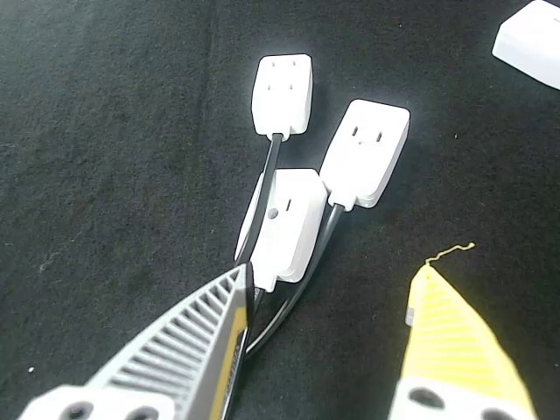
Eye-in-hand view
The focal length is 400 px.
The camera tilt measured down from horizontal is 62°.
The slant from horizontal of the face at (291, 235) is 4°.
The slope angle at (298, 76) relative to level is 6°.
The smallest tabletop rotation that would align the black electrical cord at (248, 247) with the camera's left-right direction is 80°.
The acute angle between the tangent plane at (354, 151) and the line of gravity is 87°.
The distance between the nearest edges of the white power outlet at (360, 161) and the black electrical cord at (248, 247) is 20 millimeters.
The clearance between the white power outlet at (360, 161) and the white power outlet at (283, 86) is 18 millimeters.
